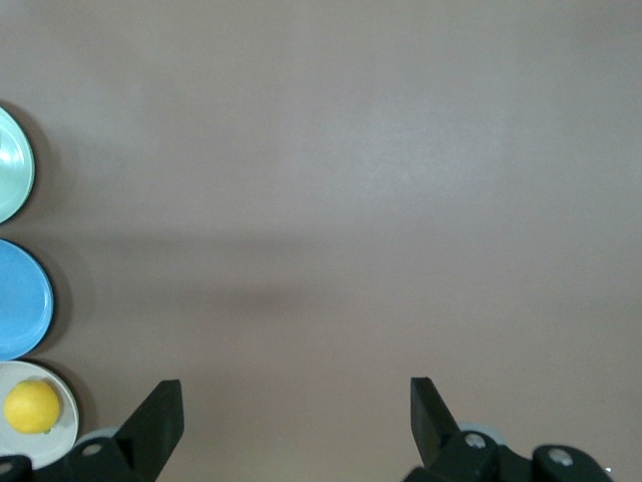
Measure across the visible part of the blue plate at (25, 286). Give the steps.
Actual size ≈ 15.6 cm
Edges: (26, 253), (26, 352)
Apparent size = 352 − 253 = 99 px
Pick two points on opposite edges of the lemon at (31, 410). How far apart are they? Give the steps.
Actual size ≈ 7.7 cm
Edges: (31, 380), (31, 433)
Apparent size = 433 − 380 = 53 px
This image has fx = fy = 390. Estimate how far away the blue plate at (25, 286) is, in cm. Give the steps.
Distance from the camera = focal length × actual size / apparent size = 390 × 15.6 / 99 = 61.5 cm
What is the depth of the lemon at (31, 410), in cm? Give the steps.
Distance from the camera = focal length × actual size / apparent size = 390 × 7.7 / 53 = 56.7 cm
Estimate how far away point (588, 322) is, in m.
0.594
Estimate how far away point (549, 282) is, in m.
0.588
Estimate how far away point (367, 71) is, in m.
0.558
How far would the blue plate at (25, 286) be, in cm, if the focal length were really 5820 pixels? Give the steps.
Distance from the camera = focal length × actual size / apparent size = 5820 × 15.6 / 99 = 917.1 cm
